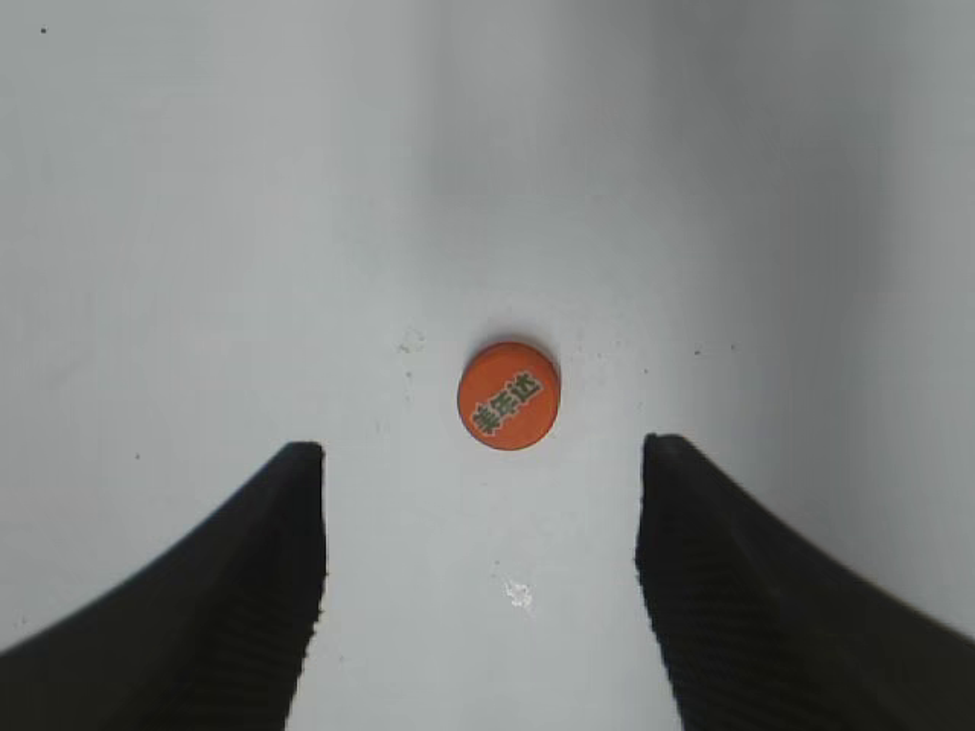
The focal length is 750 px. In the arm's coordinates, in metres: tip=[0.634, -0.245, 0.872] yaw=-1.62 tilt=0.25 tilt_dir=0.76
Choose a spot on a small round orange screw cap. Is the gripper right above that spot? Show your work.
Small round orange screw cap: pixel (509, 392)
Spot straight below the gripper: (530, 364)
Offset right in the picture ≈ -0.006 m
Offset up in the picture ≈ -0.007 m
Picture right, in the arm's axes = (cos(yaw), sin(yaw)) = (cos(-1.62), sin(-1.62)) = (-0.049, -0.999)
Picture up, in the arm's axes = (-sin(yaw), cos(yaw)) = (0.999, -0.049)
Move = offset right * picture right + offset up * picture up = -0.006 * (-0.049, -0.999) + (-0.007) * (0.999, -0.049) = (-0.007, 0.006) m
Target = tip + move = (0.634, -0.245) + (-0.007, 0.006) = (0.627, -0.239) m
Length of the move = sqrt((-0.007)^2 + 0.006^2) = 0.009 m
Lined up (within 0.02 m)? 0.009 < 0.02, so yes
